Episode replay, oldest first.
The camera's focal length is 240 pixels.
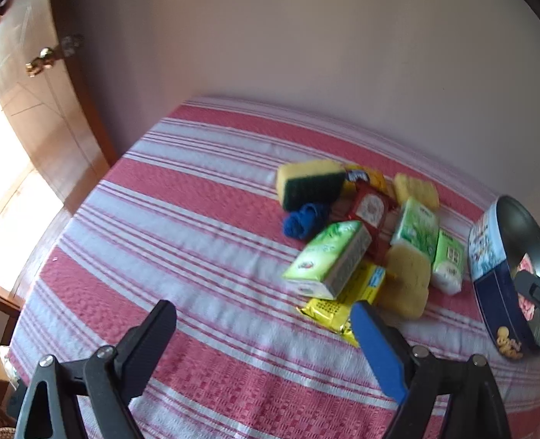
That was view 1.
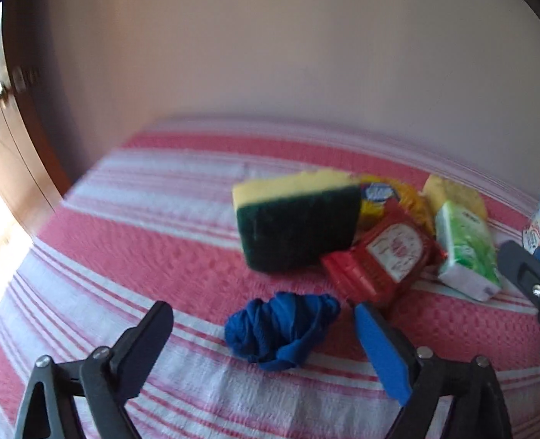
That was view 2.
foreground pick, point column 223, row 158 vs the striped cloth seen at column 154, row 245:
The striped cloth seen at column 154, row 245
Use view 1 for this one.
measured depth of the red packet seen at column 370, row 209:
23.4 cm
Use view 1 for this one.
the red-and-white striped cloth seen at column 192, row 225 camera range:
24.8 cm
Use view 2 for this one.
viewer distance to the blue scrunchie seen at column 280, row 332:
8.9 cm
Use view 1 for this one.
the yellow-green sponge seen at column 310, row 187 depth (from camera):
22.8 cm
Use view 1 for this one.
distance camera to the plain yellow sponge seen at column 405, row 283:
19.4 cm
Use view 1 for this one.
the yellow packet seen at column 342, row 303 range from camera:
17.6 cm
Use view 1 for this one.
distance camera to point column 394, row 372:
6.1 cm
